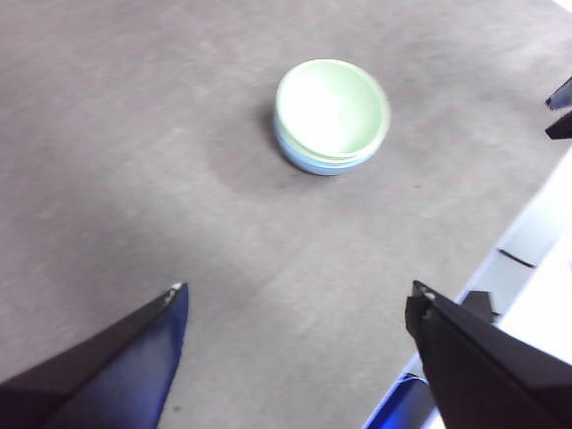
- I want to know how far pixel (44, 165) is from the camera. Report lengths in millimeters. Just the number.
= 568
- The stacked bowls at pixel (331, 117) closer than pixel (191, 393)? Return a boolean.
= false
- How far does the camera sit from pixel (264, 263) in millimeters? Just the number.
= 537
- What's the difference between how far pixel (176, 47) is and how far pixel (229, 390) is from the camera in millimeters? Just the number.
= 205
